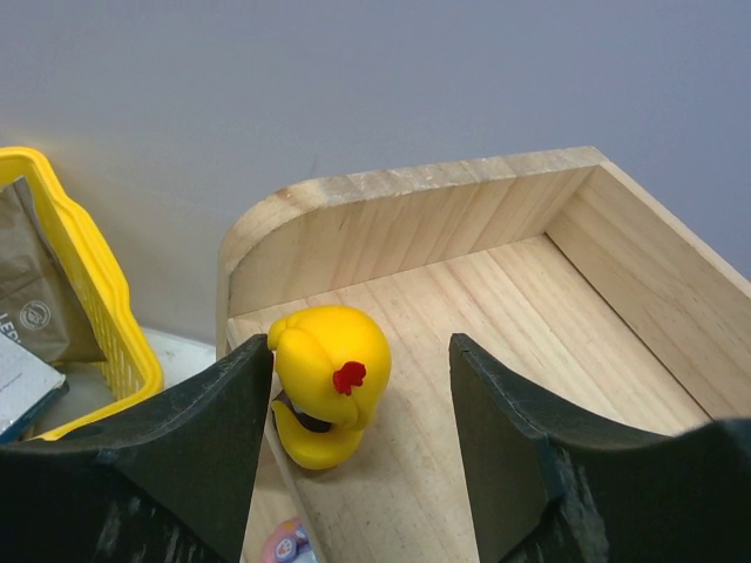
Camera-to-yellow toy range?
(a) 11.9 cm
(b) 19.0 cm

a

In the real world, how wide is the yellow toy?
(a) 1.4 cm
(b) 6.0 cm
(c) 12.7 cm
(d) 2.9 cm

d

